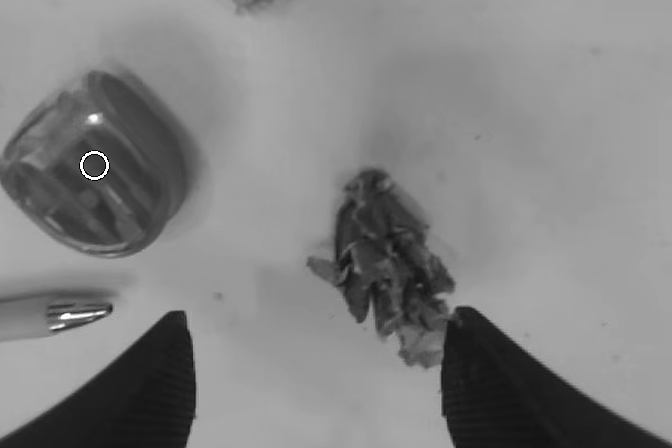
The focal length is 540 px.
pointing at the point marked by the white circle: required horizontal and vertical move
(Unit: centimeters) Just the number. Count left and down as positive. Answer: 5.2, -3.0
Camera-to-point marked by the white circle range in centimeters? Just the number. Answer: 12.9
